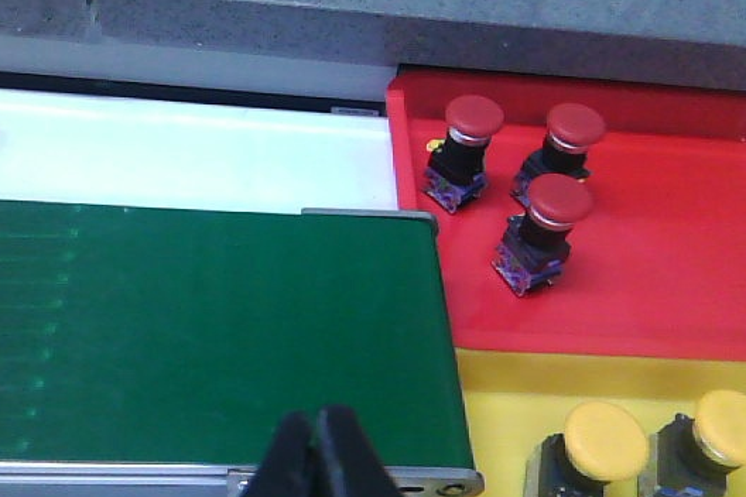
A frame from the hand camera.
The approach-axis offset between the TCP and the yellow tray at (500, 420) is 25 centimeters.
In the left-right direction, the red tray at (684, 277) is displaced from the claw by 25 centimeters right.
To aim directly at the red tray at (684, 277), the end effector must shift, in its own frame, down.
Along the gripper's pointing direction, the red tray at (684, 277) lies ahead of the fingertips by 35 centimeters.
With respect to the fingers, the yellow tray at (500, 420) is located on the right.
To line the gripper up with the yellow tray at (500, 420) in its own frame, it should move 10 centimeters right and 15 centimeters down.
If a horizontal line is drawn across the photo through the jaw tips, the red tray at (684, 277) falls above it.
